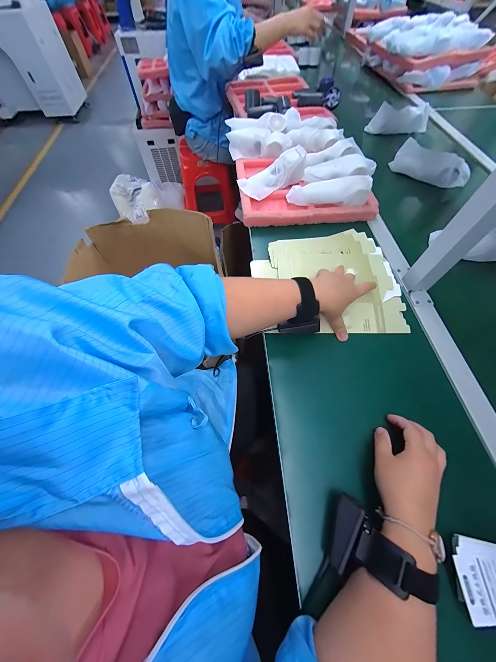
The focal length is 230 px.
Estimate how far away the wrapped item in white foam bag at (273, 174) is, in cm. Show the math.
Edge pixels: (241, 191), (306, 152)
Real span ~ 19.4 cm
Span in pixels = sqrt((306 - 241)**2 + (191 - 152)**2) = 76 px
Depth = focal length * real span / span in pixels = 230 * 19.4 / 76 = 58.7 cm
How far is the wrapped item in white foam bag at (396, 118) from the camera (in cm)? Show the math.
Edge pixels: (365, 127), (426, 127)
Real span ~ 21.4 cm
Span in pixels = 426 - 365 = 61 px
Depth = focal length * real span / span in pixels = 230 * 21.4 / 61 = 80.7 cm
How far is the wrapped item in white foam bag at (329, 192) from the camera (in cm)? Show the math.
Edge pixels: (289, 191), (370, 191)
Real span ~ 19.9 cm
Span in pixels = 370 - 289 = 81 px
Depth = focal length * real span / span in pixels = 230 * 19.9 / 81 = 56.5 cm
